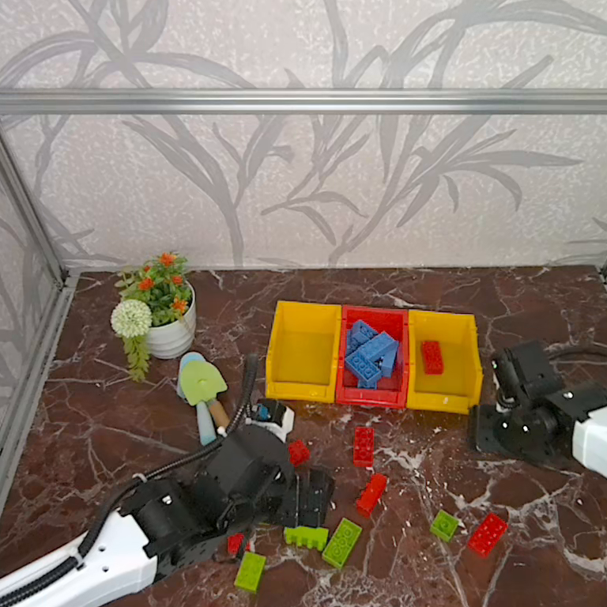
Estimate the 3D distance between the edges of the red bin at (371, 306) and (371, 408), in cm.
18.8
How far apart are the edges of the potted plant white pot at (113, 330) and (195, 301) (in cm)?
14.8
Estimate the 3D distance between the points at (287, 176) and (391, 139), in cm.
20.4
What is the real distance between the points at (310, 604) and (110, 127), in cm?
83.8
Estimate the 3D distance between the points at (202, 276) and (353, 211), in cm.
34.1
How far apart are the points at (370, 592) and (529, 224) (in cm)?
78.0
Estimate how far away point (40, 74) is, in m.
0.94
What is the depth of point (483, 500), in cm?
91.6
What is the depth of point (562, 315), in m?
1.16
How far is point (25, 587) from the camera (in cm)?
46.2
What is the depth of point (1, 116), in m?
0.97
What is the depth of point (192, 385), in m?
1.04
